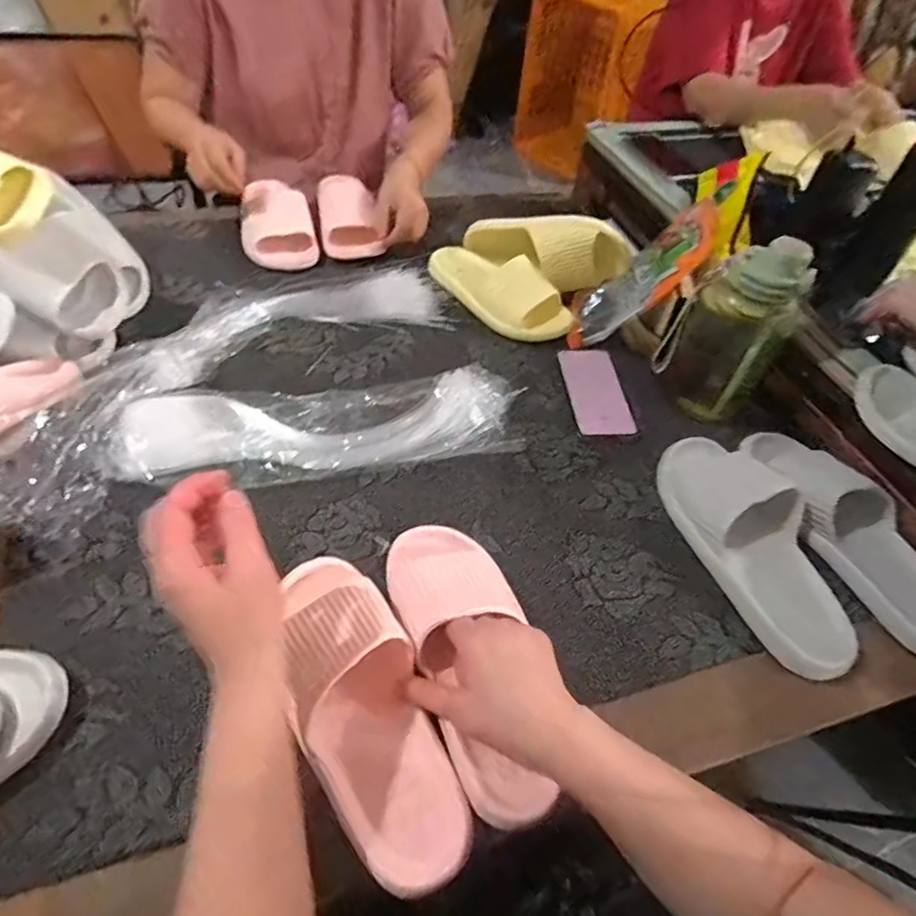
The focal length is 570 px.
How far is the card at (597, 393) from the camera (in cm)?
73.3
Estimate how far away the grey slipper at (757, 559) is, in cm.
57.7
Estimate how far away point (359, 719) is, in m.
0.418
